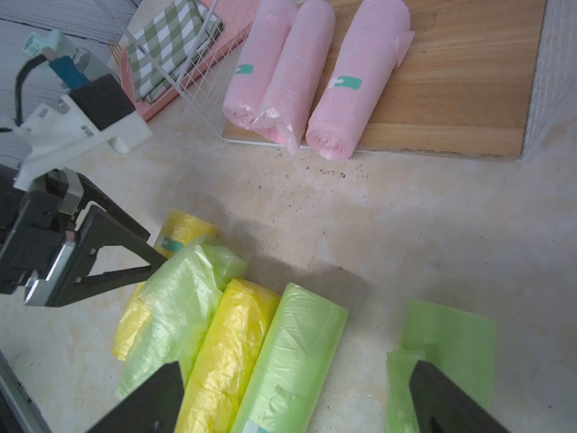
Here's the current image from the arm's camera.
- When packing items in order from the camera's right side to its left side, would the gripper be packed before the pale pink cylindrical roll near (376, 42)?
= no
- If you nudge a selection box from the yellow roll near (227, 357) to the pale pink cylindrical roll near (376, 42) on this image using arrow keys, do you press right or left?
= right
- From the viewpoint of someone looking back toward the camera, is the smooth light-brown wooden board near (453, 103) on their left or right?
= left
